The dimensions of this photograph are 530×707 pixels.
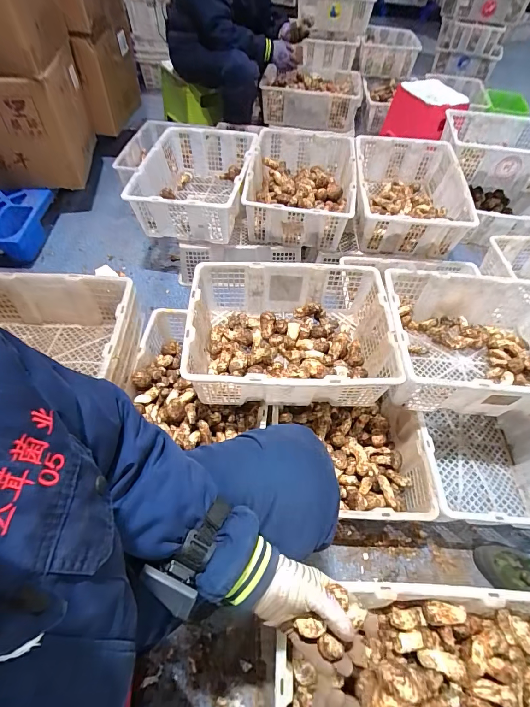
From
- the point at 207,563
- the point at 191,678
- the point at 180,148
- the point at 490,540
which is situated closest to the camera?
the point at 207,563

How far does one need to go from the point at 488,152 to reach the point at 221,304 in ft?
4.33

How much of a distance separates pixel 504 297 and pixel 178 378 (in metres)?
0.93

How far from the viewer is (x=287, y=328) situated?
95.4 cm

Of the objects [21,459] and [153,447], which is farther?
[153,447]

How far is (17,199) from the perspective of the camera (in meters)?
1.38

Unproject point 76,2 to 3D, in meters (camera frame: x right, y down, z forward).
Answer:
(-0.672, -1.254, 1.266)

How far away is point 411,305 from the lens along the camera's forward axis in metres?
1.00

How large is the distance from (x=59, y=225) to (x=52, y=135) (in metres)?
0.36

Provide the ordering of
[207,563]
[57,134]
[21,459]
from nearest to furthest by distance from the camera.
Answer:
[21,459], [207,563], [57,134]

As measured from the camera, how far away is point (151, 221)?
1.20 metres

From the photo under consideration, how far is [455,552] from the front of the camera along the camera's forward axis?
86.0cm

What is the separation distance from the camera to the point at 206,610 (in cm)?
76.6

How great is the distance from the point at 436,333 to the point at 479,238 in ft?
2.72

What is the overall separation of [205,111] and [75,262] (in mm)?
1148

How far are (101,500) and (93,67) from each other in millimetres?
1809

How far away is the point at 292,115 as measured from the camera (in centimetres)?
173.7

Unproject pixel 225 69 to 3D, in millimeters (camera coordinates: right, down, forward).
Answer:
(-173, -1243, 1554)

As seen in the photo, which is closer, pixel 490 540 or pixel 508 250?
pixel 490 540

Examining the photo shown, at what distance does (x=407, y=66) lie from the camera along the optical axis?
2.22 meters

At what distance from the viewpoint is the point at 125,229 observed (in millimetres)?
1525

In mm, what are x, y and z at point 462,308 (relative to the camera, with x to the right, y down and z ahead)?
(565, -130, 1016)

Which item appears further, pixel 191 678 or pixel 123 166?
pixel 123 166
